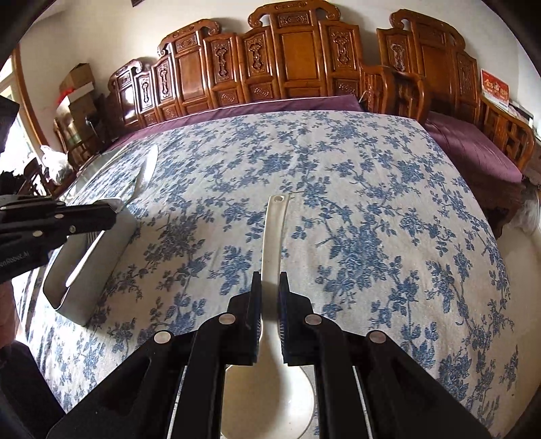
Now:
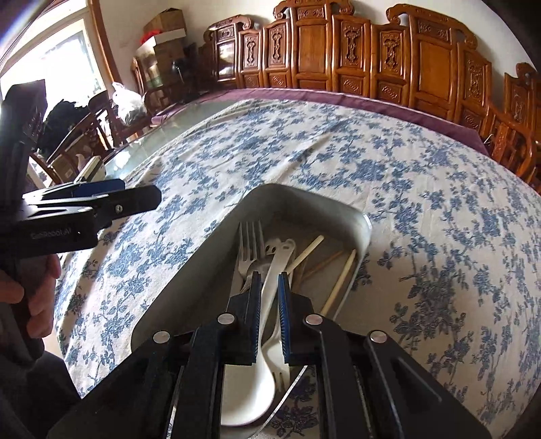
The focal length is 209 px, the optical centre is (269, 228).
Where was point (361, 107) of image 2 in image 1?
[232, 114]
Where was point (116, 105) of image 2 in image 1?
[46, 168]
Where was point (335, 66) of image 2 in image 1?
[211, 85]
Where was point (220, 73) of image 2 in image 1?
[126, 117]
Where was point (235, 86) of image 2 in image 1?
[139, 127]
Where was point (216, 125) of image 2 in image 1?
[104, 171]
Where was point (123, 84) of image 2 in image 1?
[49, 145]
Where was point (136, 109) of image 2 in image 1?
[63, 168]
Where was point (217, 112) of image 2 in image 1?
[109, 160]
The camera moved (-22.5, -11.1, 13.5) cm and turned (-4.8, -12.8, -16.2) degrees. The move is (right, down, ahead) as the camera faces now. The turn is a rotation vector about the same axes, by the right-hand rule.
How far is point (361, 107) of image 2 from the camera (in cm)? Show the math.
Match in image 1: (232, 114)
Lens distortion: too large to triangulate
Depth: about 75.0 cm
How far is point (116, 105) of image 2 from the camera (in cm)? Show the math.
Match in image 1: (46, 168)
Lens distortion: too large to triangulate
Depth: about 118.5 cm
